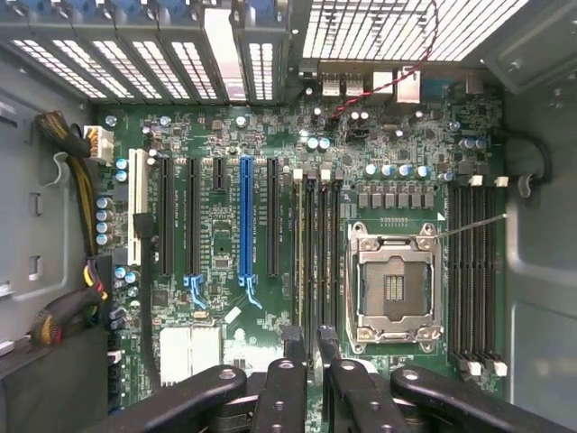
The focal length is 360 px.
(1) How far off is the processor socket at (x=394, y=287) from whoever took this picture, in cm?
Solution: 27.7 centimetres
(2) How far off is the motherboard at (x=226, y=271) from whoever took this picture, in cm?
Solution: 27.6 centimetres
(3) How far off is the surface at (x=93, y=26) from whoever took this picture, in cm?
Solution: 16.7 centimetres
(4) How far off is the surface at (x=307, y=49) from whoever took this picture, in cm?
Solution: 23.0 centimetres
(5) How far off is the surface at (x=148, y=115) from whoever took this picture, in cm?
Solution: 27.5 centimetres
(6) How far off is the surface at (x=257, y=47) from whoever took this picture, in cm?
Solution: 18.6 centimetres
